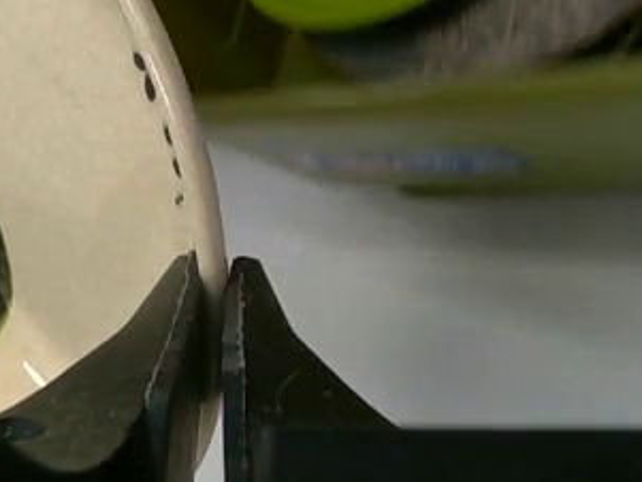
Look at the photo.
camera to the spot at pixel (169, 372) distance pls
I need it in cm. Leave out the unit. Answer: 9.3
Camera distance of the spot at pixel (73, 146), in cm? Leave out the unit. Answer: 18.7
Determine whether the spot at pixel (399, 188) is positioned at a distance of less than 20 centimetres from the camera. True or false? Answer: false
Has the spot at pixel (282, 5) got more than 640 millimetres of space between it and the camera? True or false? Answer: false
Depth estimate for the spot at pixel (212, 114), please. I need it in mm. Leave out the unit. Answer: 317
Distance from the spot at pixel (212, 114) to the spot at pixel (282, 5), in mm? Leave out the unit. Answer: 73
